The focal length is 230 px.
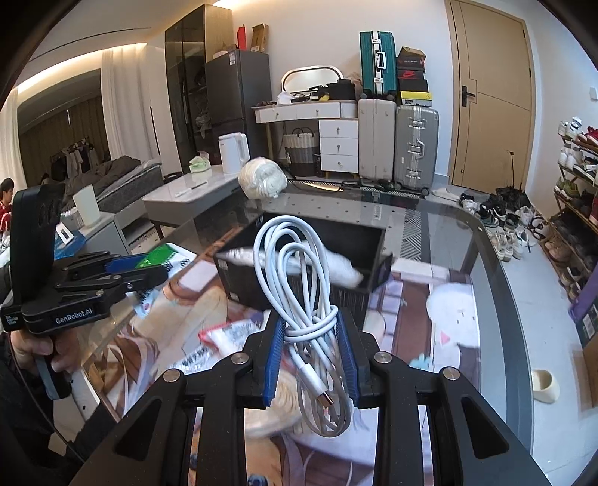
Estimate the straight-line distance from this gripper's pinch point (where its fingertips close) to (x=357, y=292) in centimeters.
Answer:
7.5

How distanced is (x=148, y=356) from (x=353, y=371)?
0.268 meters

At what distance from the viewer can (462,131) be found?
159.1 centimetres

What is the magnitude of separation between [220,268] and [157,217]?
3.873ft

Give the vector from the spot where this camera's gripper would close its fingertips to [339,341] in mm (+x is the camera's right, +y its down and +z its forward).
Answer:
(13, 4, -24)

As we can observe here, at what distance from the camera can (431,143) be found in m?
1.439

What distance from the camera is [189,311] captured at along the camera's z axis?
27.5 cm

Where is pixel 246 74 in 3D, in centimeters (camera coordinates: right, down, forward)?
(-63.6, -182.6, 165.9)

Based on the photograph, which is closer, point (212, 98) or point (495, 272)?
point (495, 272)

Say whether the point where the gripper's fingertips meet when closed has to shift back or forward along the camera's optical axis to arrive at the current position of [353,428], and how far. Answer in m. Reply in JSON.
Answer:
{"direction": "forward", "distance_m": 0.027}

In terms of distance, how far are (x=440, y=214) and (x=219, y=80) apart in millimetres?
2425

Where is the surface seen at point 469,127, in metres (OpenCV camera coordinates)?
(1.533, -1.264, 1.528)

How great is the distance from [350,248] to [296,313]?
0.670 feet

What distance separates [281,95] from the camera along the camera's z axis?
1747 mm

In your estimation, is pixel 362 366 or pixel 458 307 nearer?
pixel 362 366

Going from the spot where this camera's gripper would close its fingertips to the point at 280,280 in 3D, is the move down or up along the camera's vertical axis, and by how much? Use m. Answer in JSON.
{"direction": "up", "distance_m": 0.026}

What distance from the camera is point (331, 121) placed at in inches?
66.79

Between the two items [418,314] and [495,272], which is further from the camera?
[495,272]

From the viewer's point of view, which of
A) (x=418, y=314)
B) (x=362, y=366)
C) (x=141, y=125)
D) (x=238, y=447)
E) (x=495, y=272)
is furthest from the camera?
(x=141, y=125)

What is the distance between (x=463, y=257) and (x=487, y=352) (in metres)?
0.196

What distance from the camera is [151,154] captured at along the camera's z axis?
8.776 feet

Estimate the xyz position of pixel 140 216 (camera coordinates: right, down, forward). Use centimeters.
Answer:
(-140.7, -35.1, 149.9)

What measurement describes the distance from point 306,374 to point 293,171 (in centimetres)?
232.8

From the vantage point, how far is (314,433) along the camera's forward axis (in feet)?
0.509

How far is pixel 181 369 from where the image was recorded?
0.192 metres

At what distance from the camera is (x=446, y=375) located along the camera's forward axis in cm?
6.2

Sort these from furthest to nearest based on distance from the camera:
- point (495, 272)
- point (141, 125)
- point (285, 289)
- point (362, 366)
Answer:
point (141, 125), point (495, 272), point (285, 289), point (362, 366)
